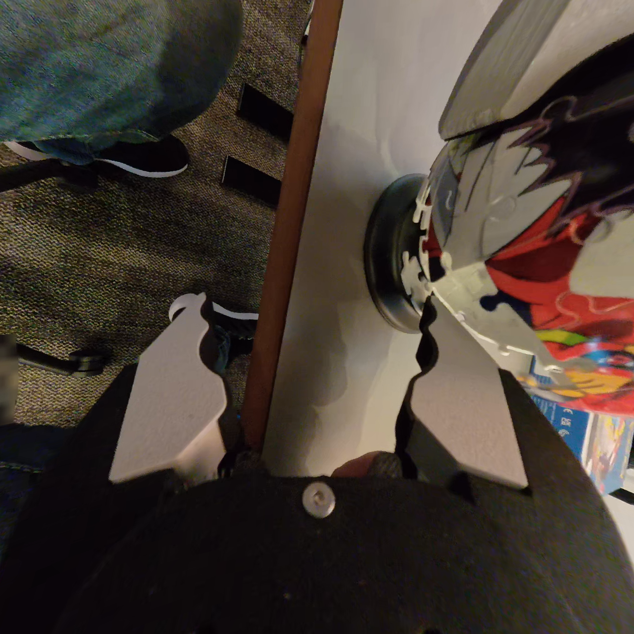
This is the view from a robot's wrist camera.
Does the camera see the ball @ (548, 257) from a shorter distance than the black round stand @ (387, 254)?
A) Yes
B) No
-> A
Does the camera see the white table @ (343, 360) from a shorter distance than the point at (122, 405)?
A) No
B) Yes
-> A
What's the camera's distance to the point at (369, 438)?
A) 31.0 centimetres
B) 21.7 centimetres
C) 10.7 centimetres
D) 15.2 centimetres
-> D
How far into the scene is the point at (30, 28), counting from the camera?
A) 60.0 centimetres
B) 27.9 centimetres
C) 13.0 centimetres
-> C
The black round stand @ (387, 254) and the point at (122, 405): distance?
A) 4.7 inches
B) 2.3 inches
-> A
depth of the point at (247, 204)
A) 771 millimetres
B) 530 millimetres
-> A
